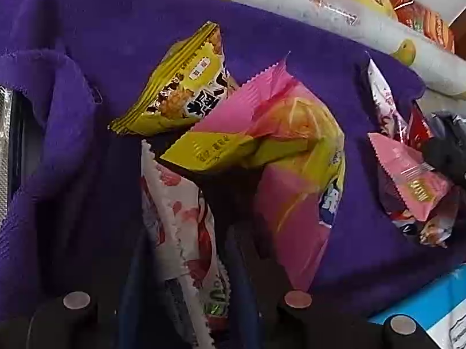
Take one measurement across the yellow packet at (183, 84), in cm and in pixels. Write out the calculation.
True size ≈ 6.1 cm
Opposite edges: (130, 133), (222, 50)
Size in pixels = √((222 − 130)² + (133 − 50)²) = 124 px
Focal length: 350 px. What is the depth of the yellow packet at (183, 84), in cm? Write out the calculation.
Depth = focal length × true size / size in pixels = 350 × 6.1 / 124 = 17.2 cm
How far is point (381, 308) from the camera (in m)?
0.129
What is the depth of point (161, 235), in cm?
10.2
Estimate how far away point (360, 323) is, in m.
0.070
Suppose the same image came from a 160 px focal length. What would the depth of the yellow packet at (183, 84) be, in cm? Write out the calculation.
Depth = focal length × true size / size in pixels = 160 × 6.1 / 124 = 7.9 cm
